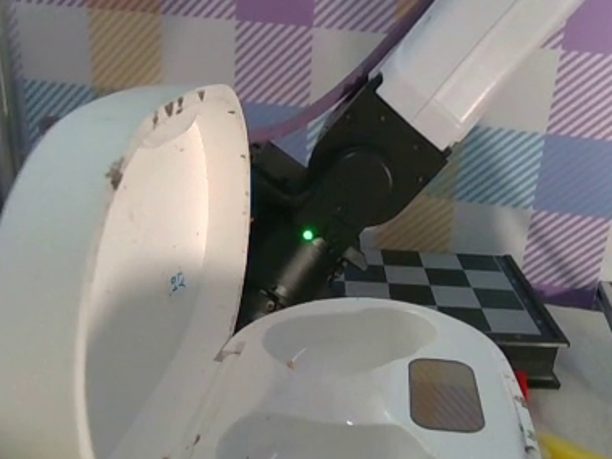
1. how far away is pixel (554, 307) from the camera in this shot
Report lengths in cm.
63.9 cm.
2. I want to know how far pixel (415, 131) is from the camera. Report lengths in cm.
31.6 cm.
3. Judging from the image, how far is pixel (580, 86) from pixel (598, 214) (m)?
0.143 m.
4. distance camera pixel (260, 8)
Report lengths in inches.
27.4 in.
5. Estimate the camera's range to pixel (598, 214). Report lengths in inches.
26.9 in.
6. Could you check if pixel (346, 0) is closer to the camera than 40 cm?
Nope.
